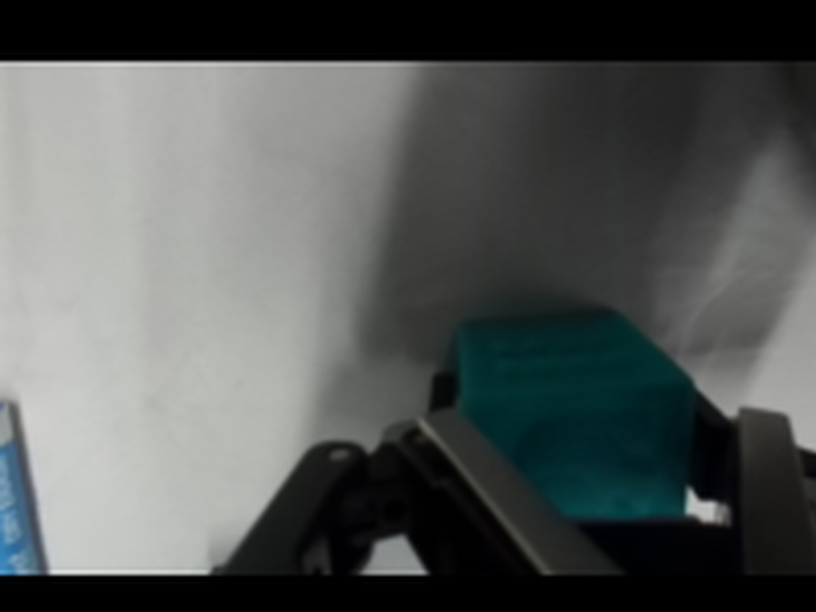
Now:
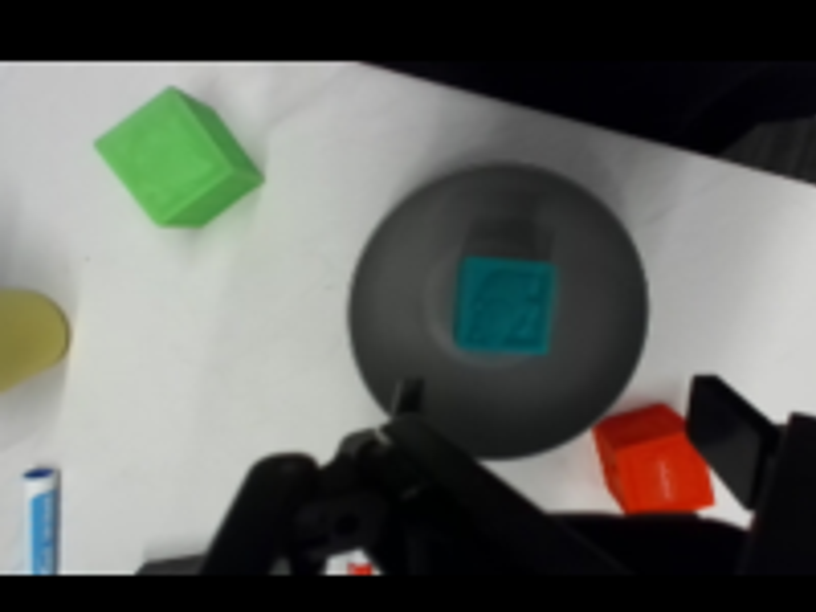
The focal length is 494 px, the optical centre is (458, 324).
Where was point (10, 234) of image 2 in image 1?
out of view
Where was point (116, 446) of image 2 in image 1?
[127, 352]
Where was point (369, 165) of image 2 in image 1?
out of view
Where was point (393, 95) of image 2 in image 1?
out of view
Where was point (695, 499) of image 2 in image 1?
out of view
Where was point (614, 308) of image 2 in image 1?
out of view
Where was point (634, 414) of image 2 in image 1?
out of view
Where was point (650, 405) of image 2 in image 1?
out of view
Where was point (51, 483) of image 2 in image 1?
[0, 429]
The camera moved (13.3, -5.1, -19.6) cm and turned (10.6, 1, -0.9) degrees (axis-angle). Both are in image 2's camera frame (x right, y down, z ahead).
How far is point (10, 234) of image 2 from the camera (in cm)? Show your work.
In image 1: out of view, so can't triangulate
Depth by eye: about 32.8 cm
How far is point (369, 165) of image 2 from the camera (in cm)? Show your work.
In image 1: out of view, so can't triangulate
Depth by eye: about 33.0 cm
